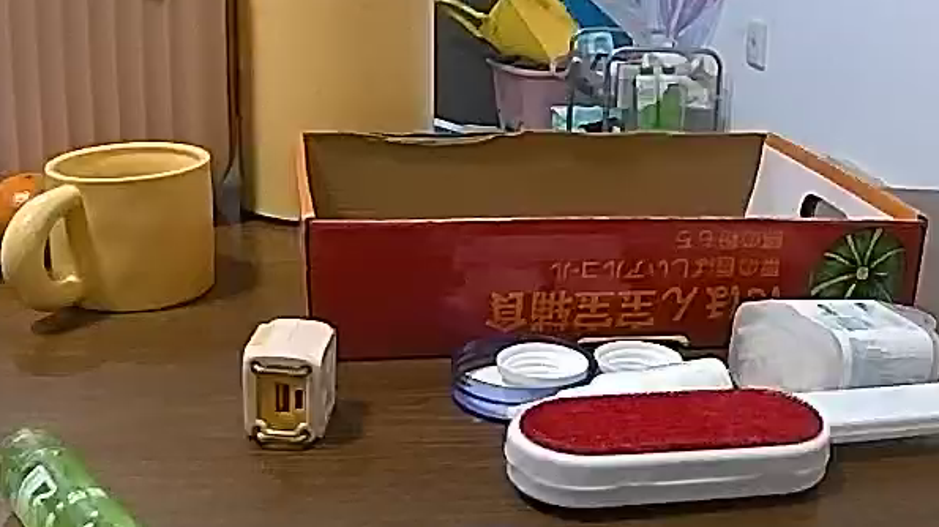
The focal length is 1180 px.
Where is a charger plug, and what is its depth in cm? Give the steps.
Pixel: (289, 385)
Edge pixels: (288, 317), (288, 448)
Span in the image = 448 - 317 = 131 px
Physical span ≈ 5.7 cm
Distance = focal length · physical span / span in the image = 1180 · 5.7 / 131 = 51.3 cm
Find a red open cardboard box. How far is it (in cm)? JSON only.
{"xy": [613, 267], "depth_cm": 57.0}
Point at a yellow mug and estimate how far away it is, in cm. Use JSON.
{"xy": [115, 224], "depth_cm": 62.0}
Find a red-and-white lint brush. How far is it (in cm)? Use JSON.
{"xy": [668, 445], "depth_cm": 43.1}
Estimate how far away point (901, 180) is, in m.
1.60
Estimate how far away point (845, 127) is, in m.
1.79
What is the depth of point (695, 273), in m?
0.58
